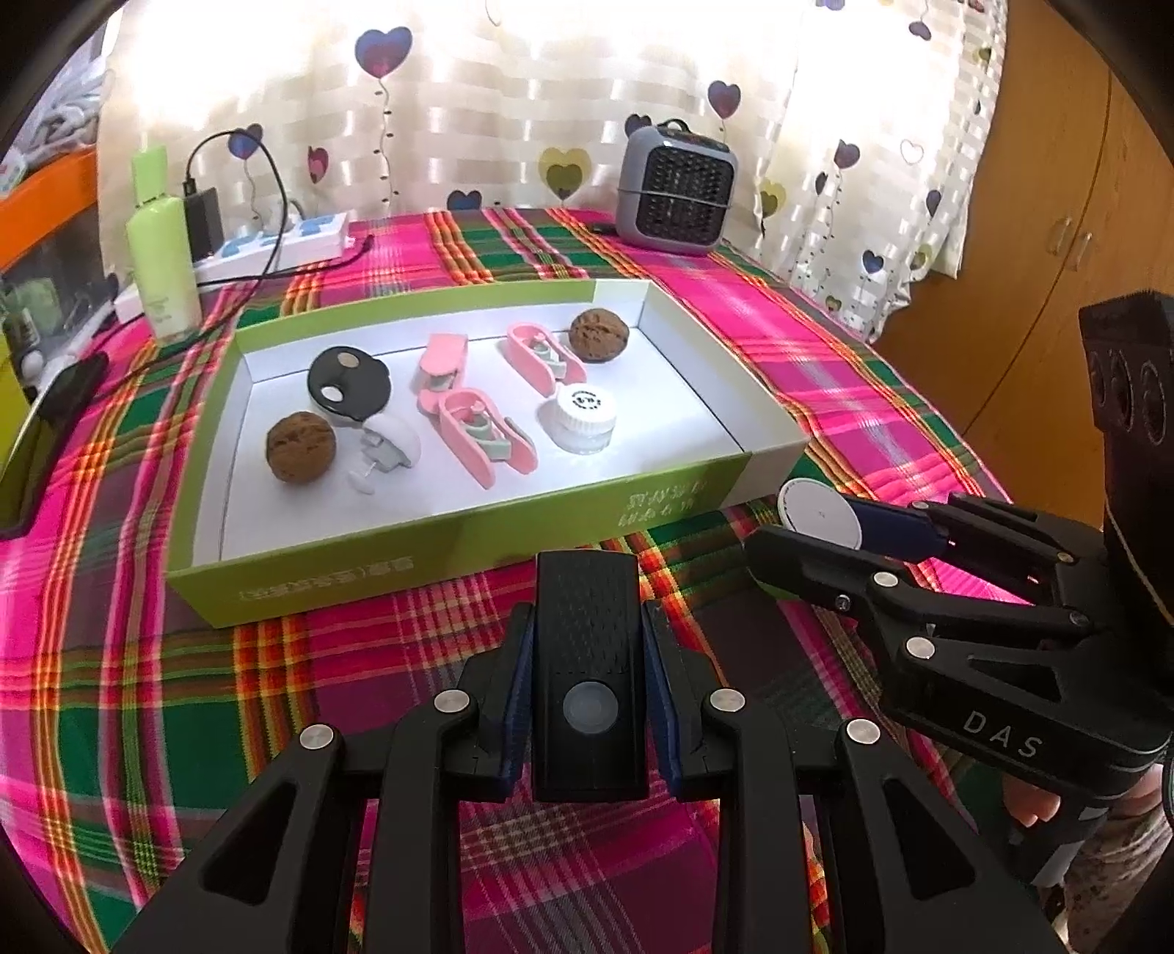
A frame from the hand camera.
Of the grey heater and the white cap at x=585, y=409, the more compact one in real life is the white cap.
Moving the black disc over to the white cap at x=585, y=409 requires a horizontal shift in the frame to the right.
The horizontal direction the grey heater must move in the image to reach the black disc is left.
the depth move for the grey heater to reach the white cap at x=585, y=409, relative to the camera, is closer
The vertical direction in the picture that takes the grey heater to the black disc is down.
